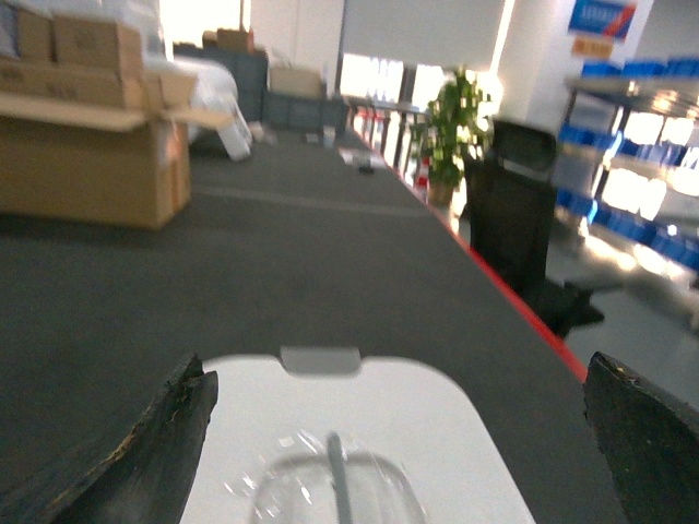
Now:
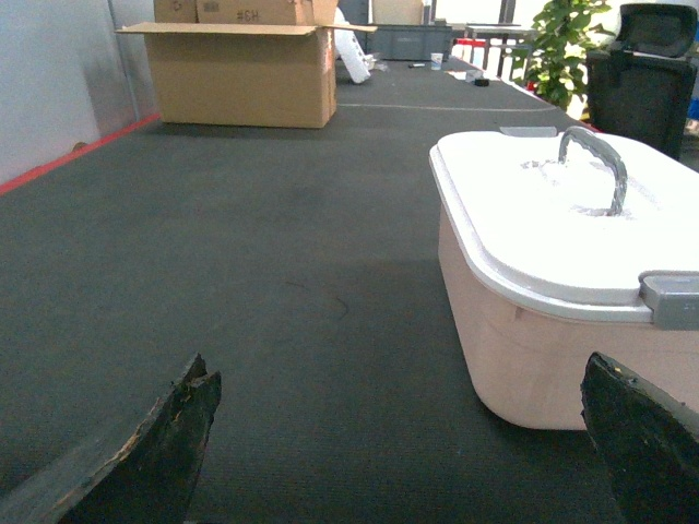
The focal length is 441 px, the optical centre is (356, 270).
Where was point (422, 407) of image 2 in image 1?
out of view
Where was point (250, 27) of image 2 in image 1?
[59, 110]
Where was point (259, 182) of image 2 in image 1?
[16, 329]
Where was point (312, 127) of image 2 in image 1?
[145, 228]
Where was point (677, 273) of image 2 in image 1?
out of view
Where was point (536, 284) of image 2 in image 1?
out of view
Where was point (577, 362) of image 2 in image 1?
out of view
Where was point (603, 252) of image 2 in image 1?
out of view
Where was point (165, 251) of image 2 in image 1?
out of view
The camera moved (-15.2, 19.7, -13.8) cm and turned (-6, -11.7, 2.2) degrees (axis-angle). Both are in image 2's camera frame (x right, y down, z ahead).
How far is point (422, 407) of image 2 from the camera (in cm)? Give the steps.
Same point in image 1: out of view, so can't triangulate
Depth ≈ 37.1 cm
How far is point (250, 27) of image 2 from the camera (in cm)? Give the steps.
Same point in image 1: (59, 110)
Lens distortion: small
Without the rotation = (59, 110) rotated by (6, 11.7, -2.2) degrees = (161, 86)
Disparity in x = 161 − 250 = -89 px
Pixels from centre = 161 − 356 = -195 px
Depth = (focal length × move right − pixels from centre × move ahead) / disparity = (441 × (-15.2) − (-195) × (-13.8)) / (-89) = (-6703.2 − 2691) / (-89) = -9394.2 / (-89) = 105.6 cm
